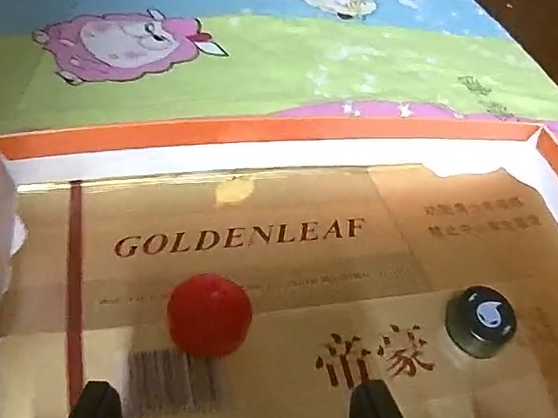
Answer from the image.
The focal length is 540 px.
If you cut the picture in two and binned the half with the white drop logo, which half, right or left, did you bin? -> right
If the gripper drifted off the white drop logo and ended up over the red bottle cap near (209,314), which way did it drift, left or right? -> left
